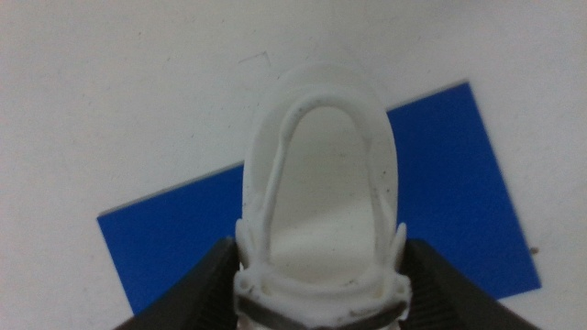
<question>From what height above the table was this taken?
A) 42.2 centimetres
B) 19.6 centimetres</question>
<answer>B</answer>
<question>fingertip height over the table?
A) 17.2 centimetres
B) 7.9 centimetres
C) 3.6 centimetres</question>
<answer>B</answer>
